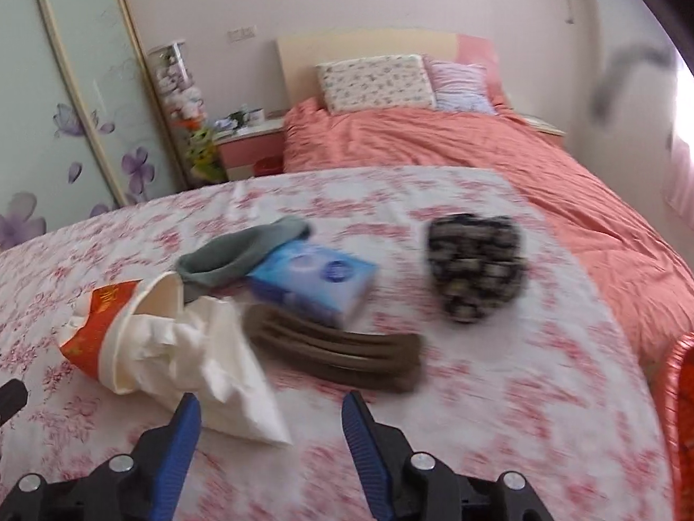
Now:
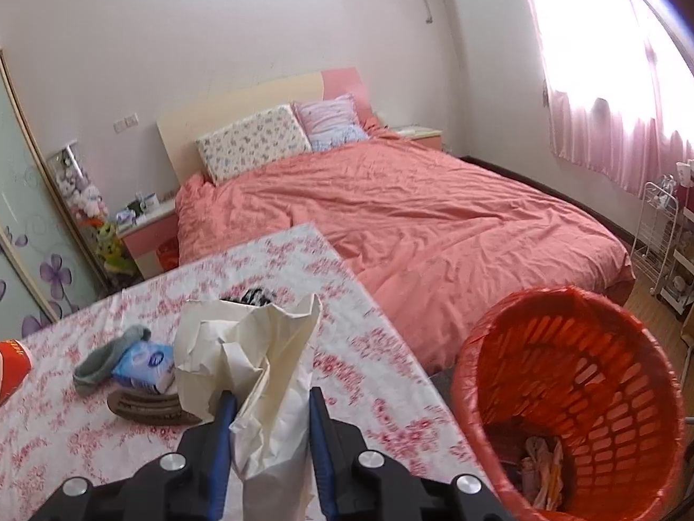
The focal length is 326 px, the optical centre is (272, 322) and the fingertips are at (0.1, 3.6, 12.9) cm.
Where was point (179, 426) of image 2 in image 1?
[374, 393]
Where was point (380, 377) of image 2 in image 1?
[619, 384]
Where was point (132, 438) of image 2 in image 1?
[281, 392]
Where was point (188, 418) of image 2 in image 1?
[394, 381]
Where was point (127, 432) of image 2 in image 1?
[272, 379]
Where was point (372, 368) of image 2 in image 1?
[612, 370]
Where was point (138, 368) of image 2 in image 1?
[302, 277]
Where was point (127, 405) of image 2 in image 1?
[277, 333]
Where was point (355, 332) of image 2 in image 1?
[589, 317]
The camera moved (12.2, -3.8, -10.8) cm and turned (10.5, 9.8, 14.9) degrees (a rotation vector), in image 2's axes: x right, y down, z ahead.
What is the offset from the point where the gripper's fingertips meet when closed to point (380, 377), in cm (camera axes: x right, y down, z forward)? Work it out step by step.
Match in image 1: (619, 384)
Lens distortion: too large to triangulate
Estimated depth ≈ 25.6 cm
Right of the camera ≈ 8.9 cm
Down from the camera ≈ 4.5 cm
From the fingertips = (right, down, depth) - fingertips = (8.9, 4.5, 25.6) - (0.1, 3.6, 12.9) = (8.8, 0.9, 12.7) cm
Between the fingers? no
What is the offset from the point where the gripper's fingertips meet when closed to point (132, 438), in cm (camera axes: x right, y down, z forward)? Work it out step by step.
Match in image 1: (281, 392)
Lens distortion: too large to triangulate
Estimated depth ≈ 27.5 cm
Right of the camera ≈ -13.3 cm
Down from the camera ≈ 11.0 cm
From the fingertips = (right, down, depth) - fingertips = (-13.3, 11.0, 27.5) - (0.1, 3.6, 12.9) = (-13.4, 7.4, 14.6) cm
Between the fingers? no
